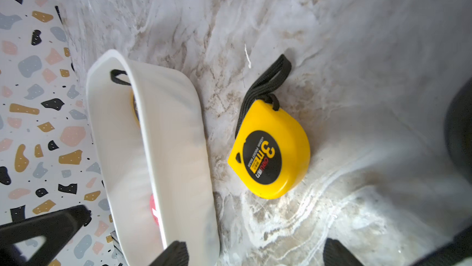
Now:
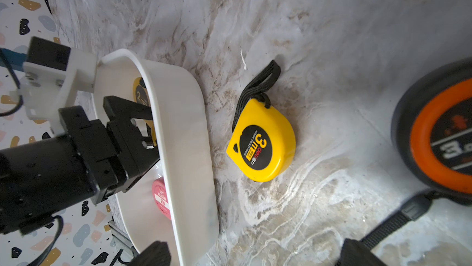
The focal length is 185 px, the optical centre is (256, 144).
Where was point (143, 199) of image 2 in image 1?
[140, 214]
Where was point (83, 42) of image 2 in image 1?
[89, 49]
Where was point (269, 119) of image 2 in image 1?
[278, 124]
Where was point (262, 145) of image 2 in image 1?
[270, 154]
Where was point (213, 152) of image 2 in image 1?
[214, 162]
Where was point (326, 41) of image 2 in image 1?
[348, 27]
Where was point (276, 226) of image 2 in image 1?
[286, 250]
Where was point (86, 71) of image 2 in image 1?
moved
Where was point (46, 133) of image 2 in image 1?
[52, 141]
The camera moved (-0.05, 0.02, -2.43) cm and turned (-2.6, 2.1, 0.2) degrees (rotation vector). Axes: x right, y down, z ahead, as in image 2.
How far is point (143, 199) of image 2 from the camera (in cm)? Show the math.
In image 1: (140, 214)
Lens distortion: small, but non-square pixels can throw off triangulation
Depth by eye: about 30.2 cm
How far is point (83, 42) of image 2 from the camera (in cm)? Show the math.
In image 1: (89, 49)
Lens distortion: small, but non-square pixels can throw off triangulation
Depth by eye: about 40.3 cm
